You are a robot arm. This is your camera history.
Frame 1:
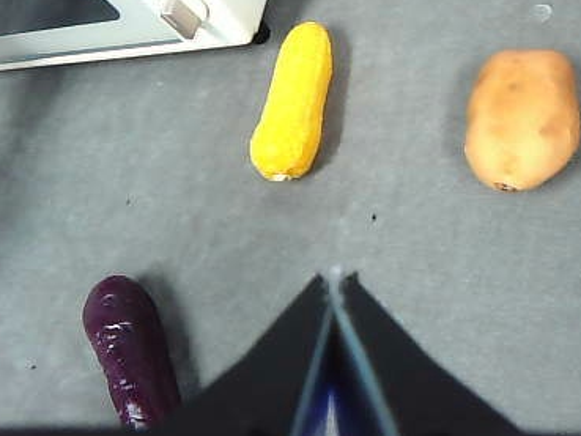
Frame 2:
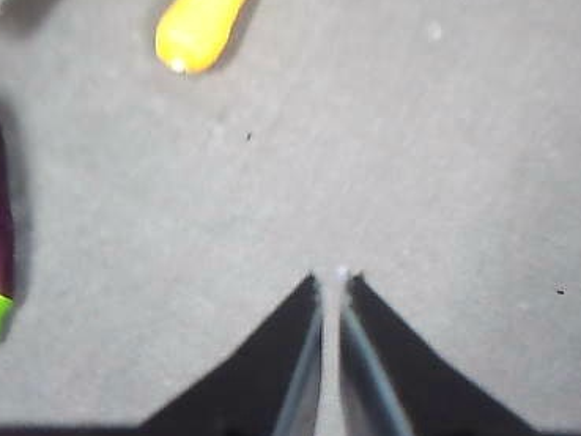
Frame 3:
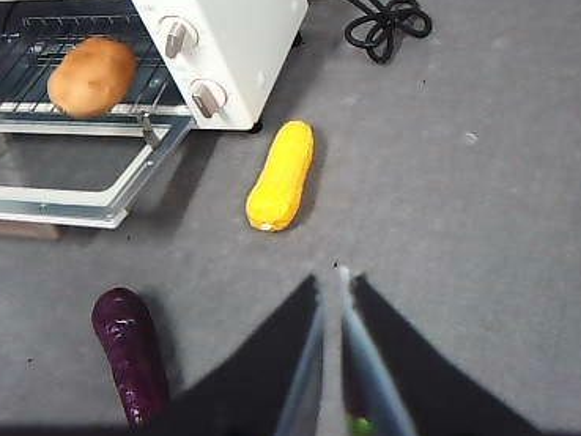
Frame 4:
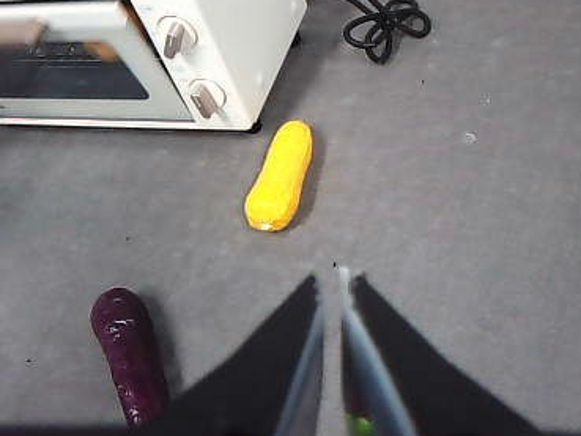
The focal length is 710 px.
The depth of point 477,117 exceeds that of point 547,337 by 15.2 cm.
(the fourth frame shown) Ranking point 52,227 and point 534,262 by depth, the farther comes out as point 52,227.
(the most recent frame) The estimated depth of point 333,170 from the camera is 68.7 cm.
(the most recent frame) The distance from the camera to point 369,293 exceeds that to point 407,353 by 2.1 cm.
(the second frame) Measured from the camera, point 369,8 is 56.5 cm away.
